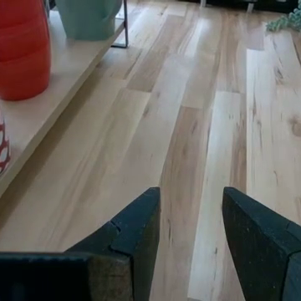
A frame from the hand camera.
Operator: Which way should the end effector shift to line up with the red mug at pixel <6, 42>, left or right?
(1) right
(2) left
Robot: 2
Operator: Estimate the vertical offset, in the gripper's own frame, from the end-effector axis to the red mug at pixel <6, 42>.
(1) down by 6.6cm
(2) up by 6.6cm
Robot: 2
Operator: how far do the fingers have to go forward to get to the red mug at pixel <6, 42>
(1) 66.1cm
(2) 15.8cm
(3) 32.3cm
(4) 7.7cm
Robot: 2
